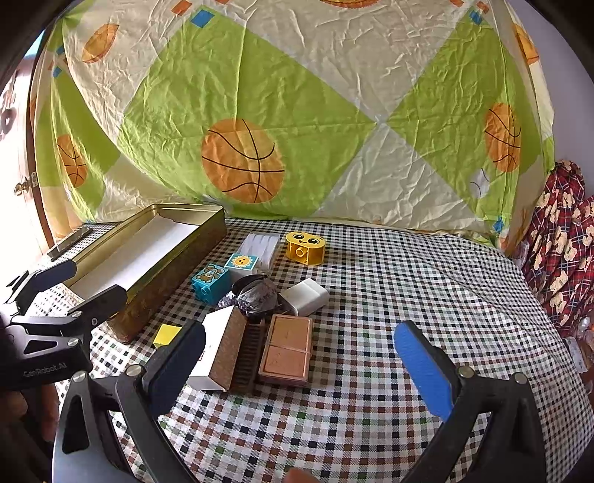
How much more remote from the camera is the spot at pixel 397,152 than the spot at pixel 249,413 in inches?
7.6 inches

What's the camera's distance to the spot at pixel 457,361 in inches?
7.3 inches

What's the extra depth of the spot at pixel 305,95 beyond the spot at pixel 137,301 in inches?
3.9 inches

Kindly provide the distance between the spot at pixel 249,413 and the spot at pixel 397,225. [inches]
16.1 inches

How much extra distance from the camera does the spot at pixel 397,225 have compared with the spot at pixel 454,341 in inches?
8.4 inches

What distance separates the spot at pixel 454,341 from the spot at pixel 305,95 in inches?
16.1 inches

